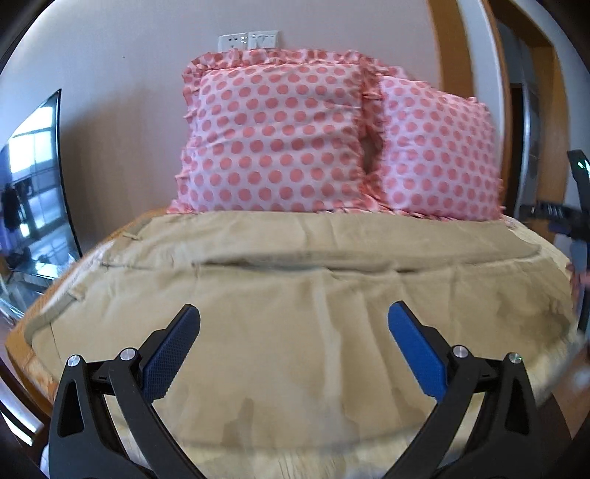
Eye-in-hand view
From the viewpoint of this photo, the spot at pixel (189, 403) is 117 mm away.
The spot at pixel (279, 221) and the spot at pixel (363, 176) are 240 mm apart.
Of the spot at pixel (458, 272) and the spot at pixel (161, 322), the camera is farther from the spot at pixel (458, 272).
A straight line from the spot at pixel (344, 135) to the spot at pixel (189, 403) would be 521 mm long.
